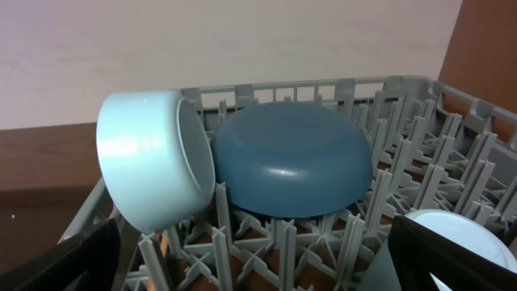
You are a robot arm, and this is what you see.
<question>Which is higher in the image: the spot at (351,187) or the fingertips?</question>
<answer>the spot at (351,187)</answer>
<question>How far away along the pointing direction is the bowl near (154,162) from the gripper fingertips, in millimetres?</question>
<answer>approximately 73 mm</answer>
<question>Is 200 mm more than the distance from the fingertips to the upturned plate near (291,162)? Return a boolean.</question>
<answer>true</answer>
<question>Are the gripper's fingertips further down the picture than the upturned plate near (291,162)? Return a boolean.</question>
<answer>true</answer>
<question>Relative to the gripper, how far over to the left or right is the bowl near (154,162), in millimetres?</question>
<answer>64 mm to the left</answer>
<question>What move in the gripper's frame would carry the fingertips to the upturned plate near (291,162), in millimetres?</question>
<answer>32 mm to the right, 47 mm down, 146 mm forward</answer>
